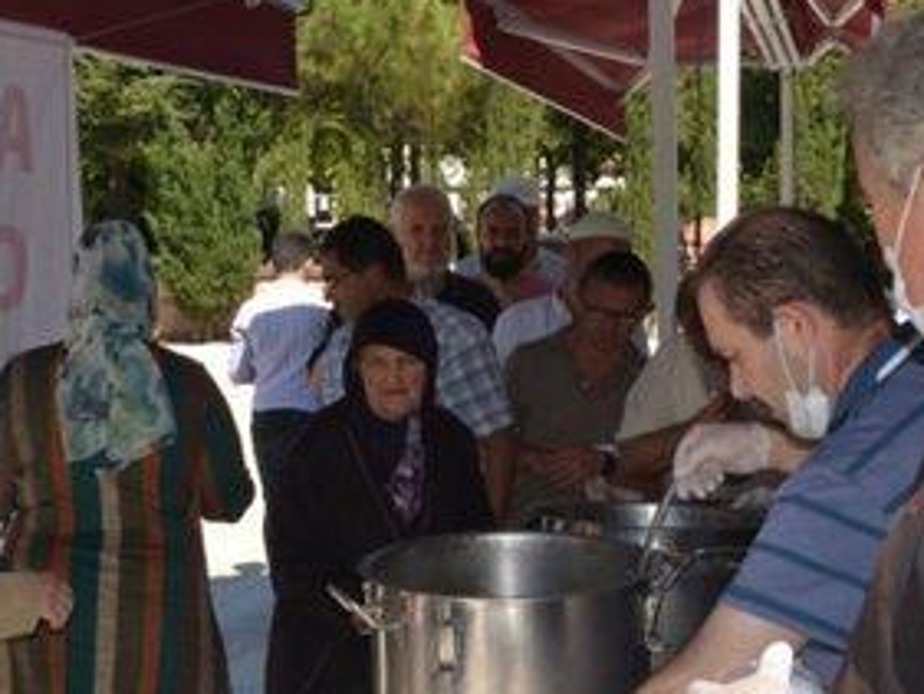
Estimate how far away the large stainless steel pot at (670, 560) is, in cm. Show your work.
Edges: (534, 524), (760, 524)
True span ≈ 31.9 cm
Apparent span = 760 − 534 = 226 px
Focal length ≈ 1630 px
Distance = focal length × true span / apparent span = 1630 × 31.9 / 226 = 230.1 cm
